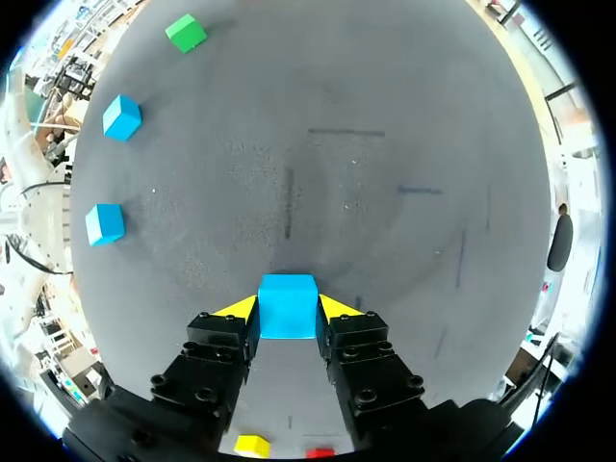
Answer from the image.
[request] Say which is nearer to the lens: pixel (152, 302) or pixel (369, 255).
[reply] Pixel (369, 255).
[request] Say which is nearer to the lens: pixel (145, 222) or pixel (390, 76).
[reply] Pixel (390, 76).
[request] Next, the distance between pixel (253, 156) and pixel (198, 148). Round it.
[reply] ~4 cm.
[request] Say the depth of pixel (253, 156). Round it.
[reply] ~12 cm.
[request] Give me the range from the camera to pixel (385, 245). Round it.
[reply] ~12 cm.
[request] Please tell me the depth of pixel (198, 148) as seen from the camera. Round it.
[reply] ~13 cm.
